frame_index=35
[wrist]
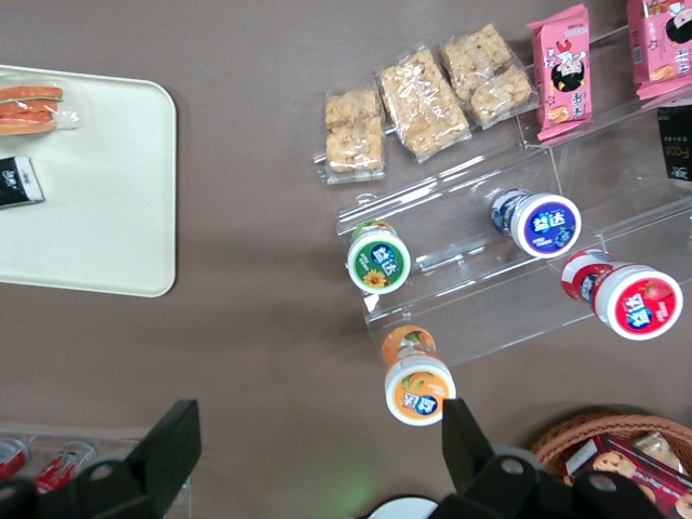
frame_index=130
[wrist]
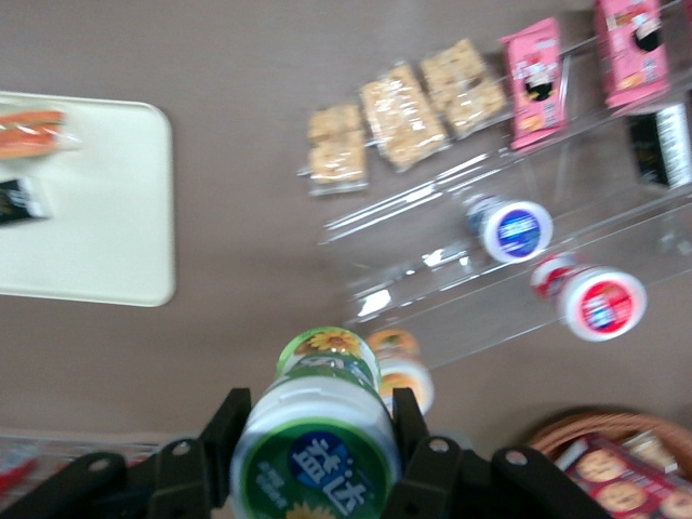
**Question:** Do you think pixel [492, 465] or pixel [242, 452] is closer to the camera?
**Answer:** pixel [492, 465]

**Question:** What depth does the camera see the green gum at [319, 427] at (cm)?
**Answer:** 12.1cm

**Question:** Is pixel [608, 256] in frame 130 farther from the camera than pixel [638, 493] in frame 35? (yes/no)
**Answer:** yes

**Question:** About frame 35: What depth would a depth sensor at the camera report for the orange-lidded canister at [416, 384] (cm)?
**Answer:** 32.0cm

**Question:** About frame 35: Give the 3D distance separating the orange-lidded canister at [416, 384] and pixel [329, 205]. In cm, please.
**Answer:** 27.1cm

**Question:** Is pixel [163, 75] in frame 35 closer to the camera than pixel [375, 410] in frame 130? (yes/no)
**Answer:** no

